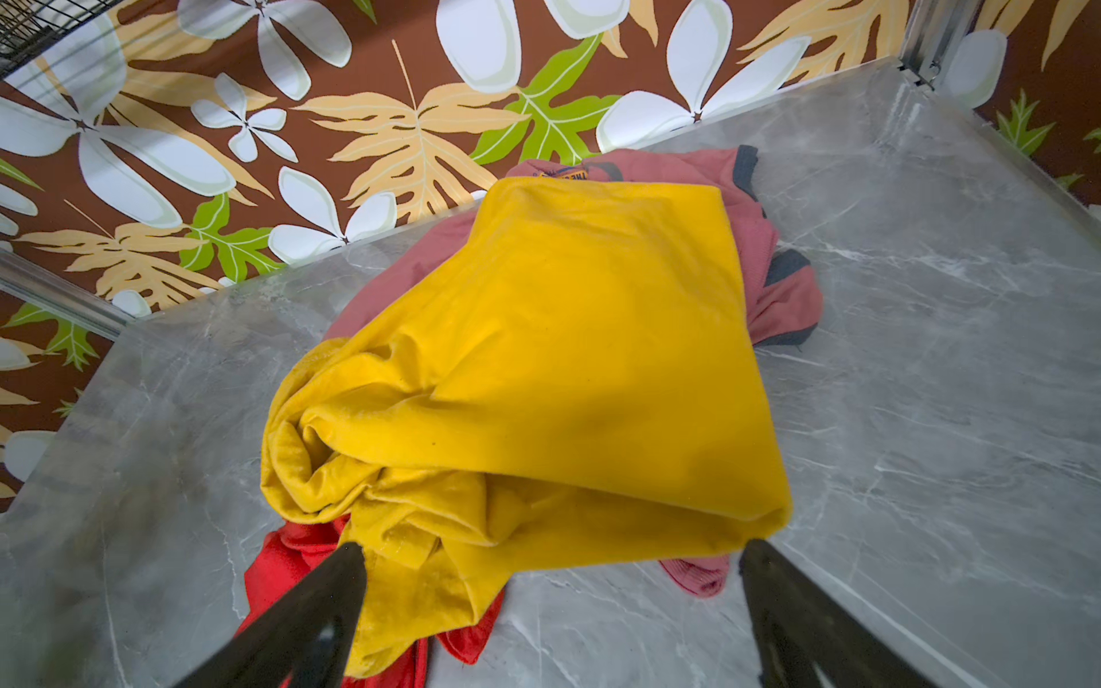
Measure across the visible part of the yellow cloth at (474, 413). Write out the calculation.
Actual size ≈ 27.9 cm
Opposite edges: (262, 487), (745, 321)
Size in the image = √((745 - 262)² + (487 - 321)²) = 511 px
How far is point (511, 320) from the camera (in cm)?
20.3
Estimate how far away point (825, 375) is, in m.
0.260
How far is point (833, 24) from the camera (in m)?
0.389
